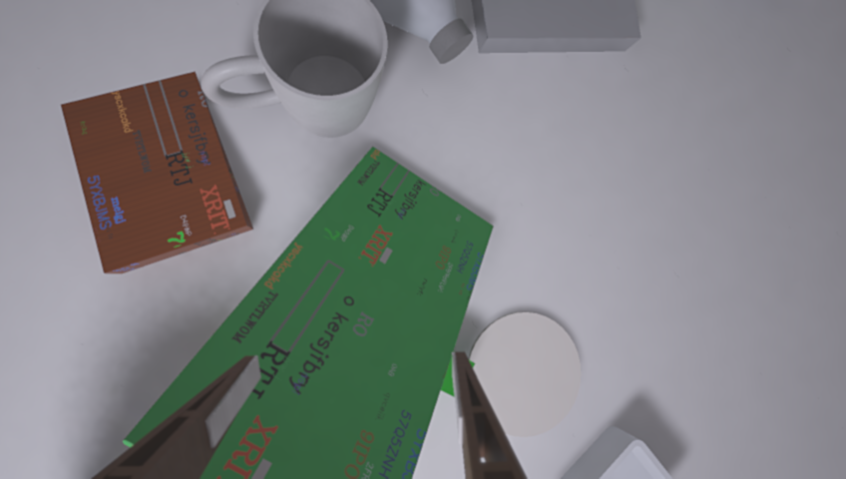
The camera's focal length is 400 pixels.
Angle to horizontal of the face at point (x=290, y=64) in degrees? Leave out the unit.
82
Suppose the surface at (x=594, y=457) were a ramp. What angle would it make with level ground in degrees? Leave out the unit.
90
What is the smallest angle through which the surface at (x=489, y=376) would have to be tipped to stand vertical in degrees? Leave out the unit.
90
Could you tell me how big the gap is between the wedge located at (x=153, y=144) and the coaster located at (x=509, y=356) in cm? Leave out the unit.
18
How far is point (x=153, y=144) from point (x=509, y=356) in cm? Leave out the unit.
29
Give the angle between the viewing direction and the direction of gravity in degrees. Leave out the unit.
12
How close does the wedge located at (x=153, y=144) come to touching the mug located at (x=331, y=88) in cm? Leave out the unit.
2
